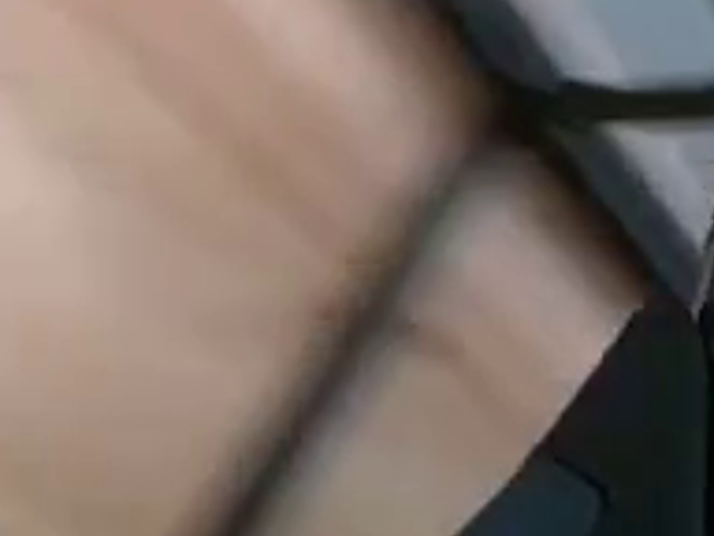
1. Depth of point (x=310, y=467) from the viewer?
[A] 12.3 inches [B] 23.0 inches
[A]
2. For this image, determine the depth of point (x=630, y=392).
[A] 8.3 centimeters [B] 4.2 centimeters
[A]
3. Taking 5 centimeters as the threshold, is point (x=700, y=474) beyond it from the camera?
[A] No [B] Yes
[B]
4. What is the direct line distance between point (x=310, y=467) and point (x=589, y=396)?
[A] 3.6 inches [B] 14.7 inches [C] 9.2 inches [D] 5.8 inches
[C]
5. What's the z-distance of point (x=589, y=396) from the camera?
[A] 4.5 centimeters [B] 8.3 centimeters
[B]
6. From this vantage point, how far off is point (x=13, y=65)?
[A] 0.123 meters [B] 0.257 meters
[B]
